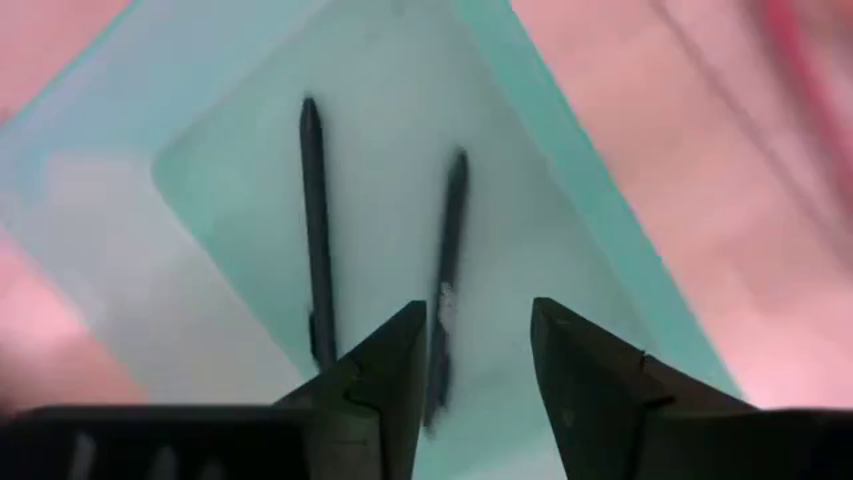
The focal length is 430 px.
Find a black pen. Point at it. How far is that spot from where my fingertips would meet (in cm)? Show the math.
Where the fingertips would meet: pixel (470, 319), depth ≈ 11.0 cm
Black pen: pixel (440, 374), depth ≈ 21.9 cm
Forward = object depth − fingertip depth = 21.9 − 11.0 = 10.9 cm
Right of the fingertips ≈ -0.5 cm
Down from the fingertips ≈ 4.7 cm
Total distance = √(forward² + right² + down²) = √(10.9² + (-0.5)² + 4.7²) = 11.9 cm
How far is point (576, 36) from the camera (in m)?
0.175
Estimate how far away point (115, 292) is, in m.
0.232
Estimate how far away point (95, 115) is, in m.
0.208
